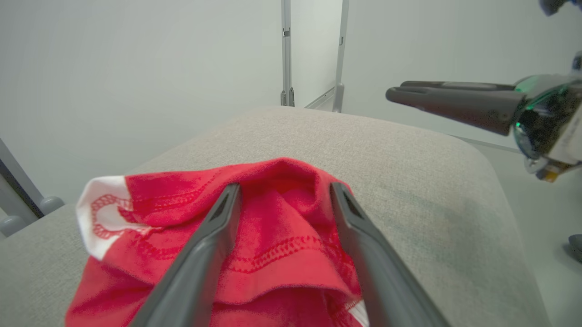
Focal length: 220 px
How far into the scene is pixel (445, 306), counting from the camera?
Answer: 6.6 inches
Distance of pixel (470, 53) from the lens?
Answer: 29.6 inches
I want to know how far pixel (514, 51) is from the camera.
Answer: 26.9 inches
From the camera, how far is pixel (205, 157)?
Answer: 13.9 inches
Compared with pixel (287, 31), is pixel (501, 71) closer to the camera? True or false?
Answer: true
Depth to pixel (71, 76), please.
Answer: 17.3 inches
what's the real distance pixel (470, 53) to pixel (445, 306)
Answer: 36.8 inches
